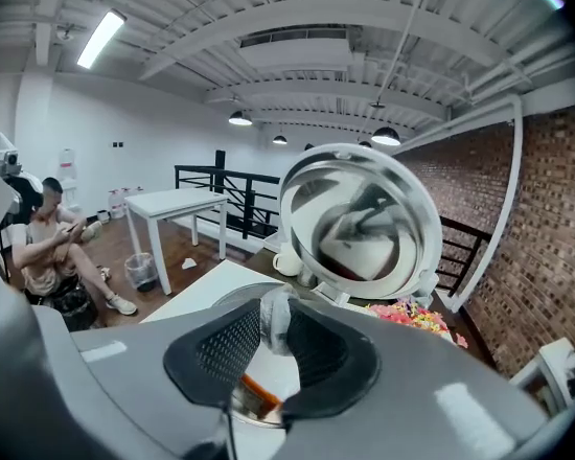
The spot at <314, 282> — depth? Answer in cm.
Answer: Roughly 51.9 cm from the viewpoint.
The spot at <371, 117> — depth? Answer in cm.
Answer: Roughly 374.7 cm from the viewpoint.
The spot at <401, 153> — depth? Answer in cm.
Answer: Roughly 419.4 cm from the viewpoint.
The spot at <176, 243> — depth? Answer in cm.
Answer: Roughly 186.6 cm from the viewpoint.
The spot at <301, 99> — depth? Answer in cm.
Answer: Roughly 356.0 cm from the viewpoint.
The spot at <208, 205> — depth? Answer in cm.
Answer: Roughly 130.9 cm from the viewpoint.
